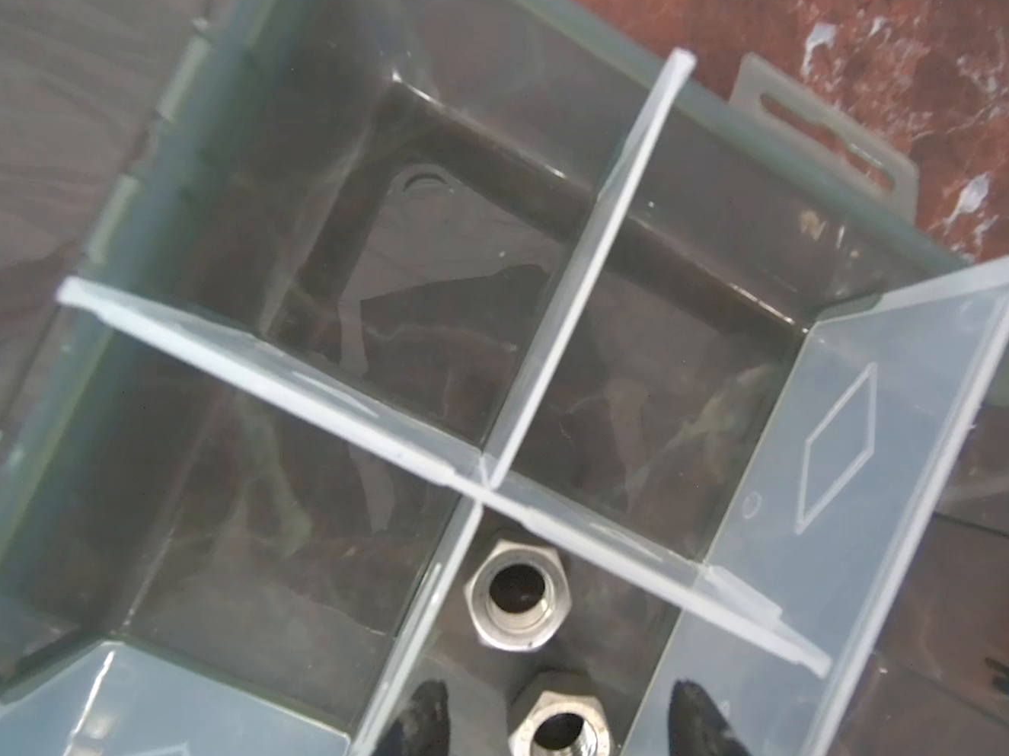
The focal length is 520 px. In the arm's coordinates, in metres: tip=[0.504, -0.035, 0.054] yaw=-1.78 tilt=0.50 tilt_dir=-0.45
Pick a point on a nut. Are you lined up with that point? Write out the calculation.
Nut: pixel (558, 719)
Going straight down, the gripper lands at: (530, 629)
Error right in the picture ≈ 0.007 m
Error up in the picture ≈ -0.023 m
Picture right, in the arm's axes = (cos(yaw), sin(yaw)) = (cos(-1.78), sin(-1.78)) = (-0.208, -0.978)
Picture up, in the arm's axes = (-sin(yaw), cos(yaw)) = (0.978, -0.208)
Move = error right × picture right + error up × picture up = 0.007 × (-0.208, -0.978) + (-0.023) × (0.978, -0.208) = (-0.024, -0.002) m
Target = tip + move = (0.504, -0.035) + (-0.024, -0.002) = (0.480, -0.037) m
Length of the move = √((-0.024)² + (-0.002)²) = 0.024 m
Lined up (within 0.02 m)? 0.024 ≥ 0.02, so no
